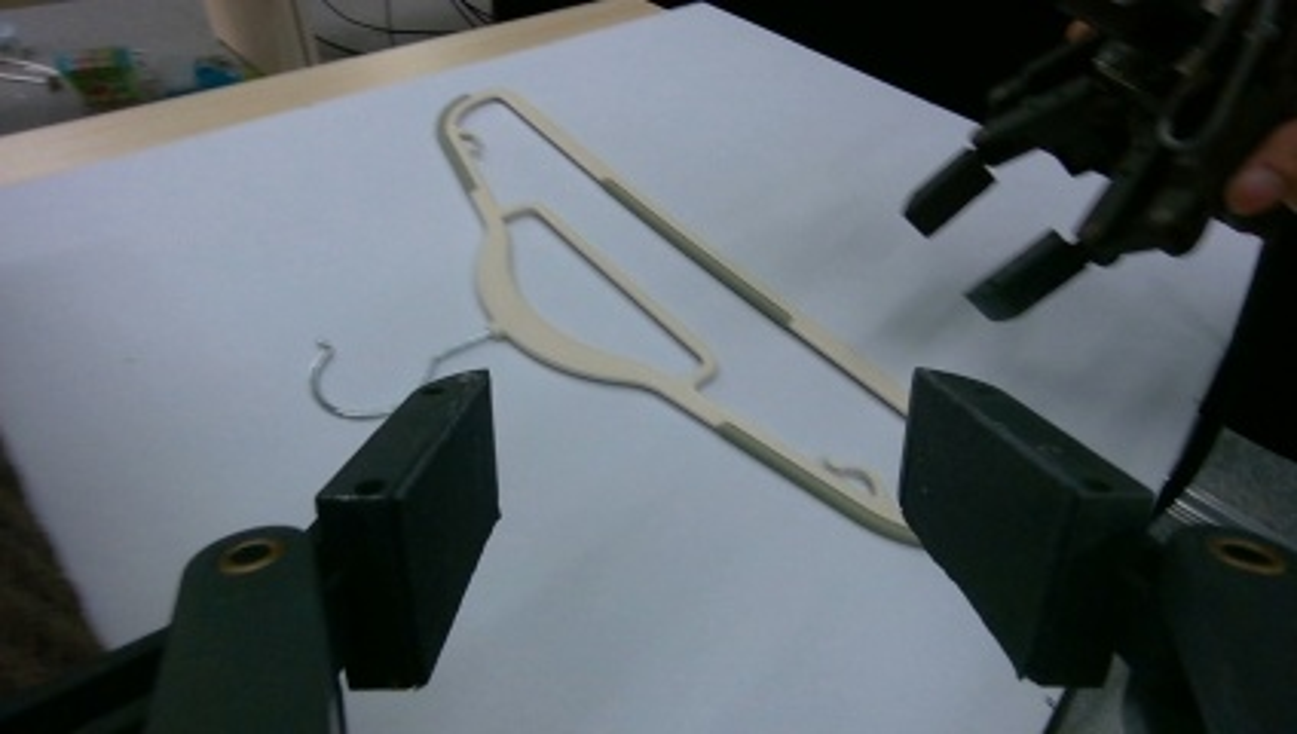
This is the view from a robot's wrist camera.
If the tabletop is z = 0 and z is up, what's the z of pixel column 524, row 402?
0.000 m
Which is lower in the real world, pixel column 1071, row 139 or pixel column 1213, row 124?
Pixel column 1071, row 139
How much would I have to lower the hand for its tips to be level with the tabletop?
0.133 m
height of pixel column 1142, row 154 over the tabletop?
0.119 m
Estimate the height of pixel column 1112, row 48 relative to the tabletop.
0.137 m
